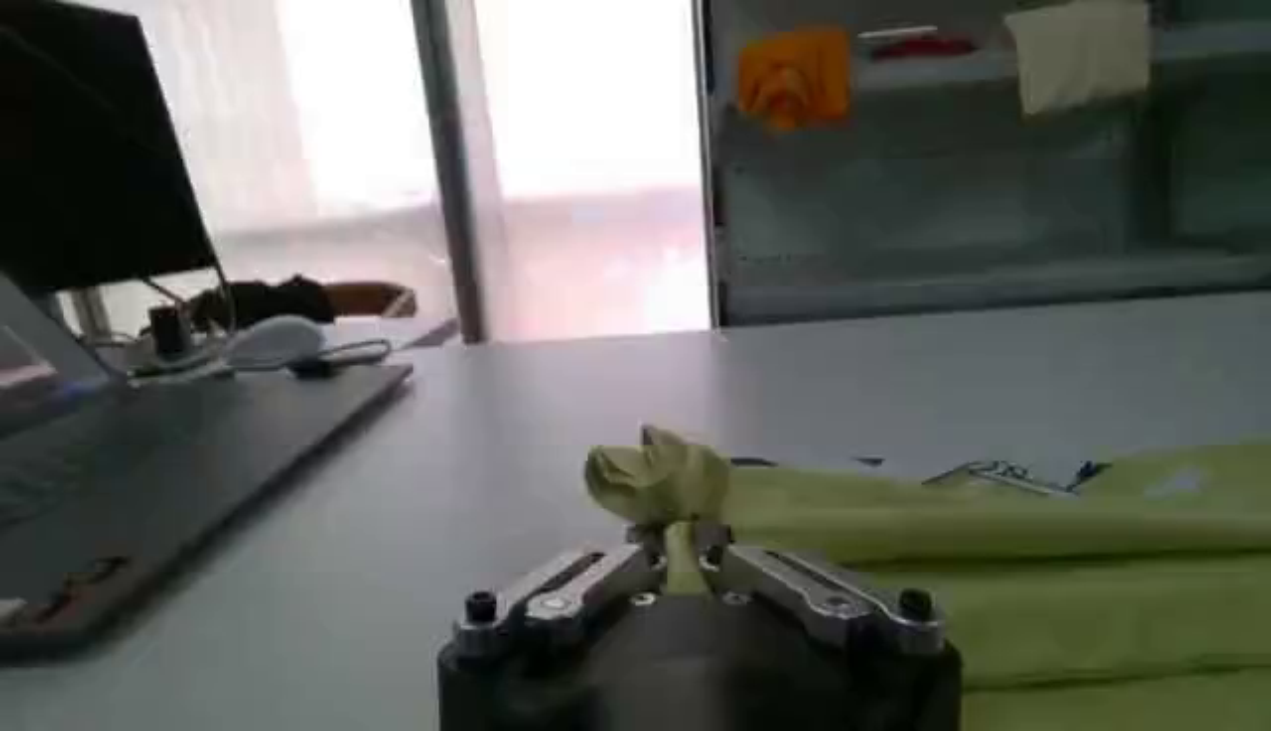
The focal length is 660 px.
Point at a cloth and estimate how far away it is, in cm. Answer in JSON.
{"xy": [1083, 42], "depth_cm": 102.7}
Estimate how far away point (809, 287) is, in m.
1.19
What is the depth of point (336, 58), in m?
1.74
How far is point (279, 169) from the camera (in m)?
1.84
